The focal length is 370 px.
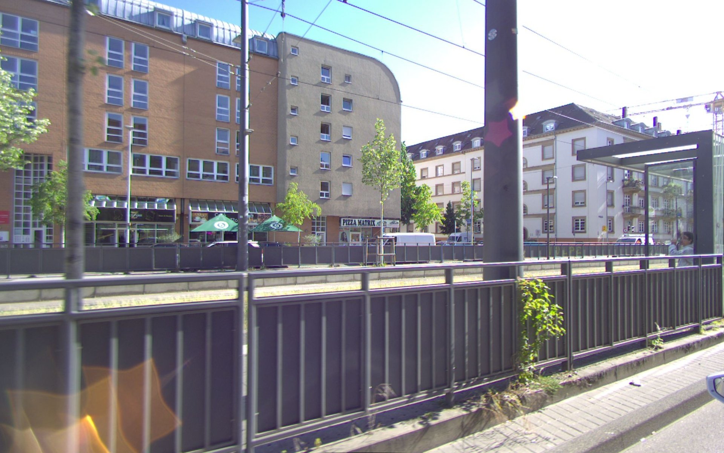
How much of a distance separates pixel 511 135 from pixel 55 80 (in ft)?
11.1

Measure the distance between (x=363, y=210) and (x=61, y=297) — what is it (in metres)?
30.7

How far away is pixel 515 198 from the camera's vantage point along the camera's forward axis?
11.2 feet

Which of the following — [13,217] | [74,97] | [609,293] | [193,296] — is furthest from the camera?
[13,217]

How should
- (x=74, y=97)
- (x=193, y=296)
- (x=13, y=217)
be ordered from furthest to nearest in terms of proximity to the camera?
(x=13, y=217) → (x=193, y=296) → (x=74, y=97)

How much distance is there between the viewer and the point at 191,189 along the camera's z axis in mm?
30648

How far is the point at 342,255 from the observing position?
15.6 m

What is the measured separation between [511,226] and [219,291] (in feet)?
25.2

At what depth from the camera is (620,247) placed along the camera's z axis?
1019 inches

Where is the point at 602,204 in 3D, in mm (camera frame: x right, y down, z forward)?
(29597, -3012, 46158)

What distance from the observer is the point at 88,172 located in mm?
27216

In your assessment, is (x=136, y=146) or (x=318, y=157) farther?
(x=318, y=157)

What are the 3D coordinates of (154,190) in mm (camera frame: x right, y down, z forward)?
(-16609, -2913, 29291)

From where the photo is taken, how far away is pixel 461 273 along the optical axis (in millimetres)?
14106

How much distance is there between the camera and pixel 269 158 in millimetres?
33953

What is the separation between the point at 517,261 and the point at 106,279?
9749mm

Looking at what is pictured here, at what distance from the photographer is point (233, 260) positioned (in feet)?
44.0

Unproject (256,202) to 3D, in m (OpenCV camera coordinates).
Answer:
(-9.99, -2.38, 34.10)

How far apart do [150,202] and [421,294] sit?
2715 centimetres

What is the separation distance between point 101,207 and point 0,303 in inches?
909

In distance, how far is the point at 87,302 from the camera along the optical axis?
796 cm

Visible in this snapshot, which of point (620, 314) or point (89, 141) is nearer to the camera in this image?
point (620, 314)

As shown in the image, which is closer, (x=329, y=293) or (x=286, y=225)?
(x=329, y=293)
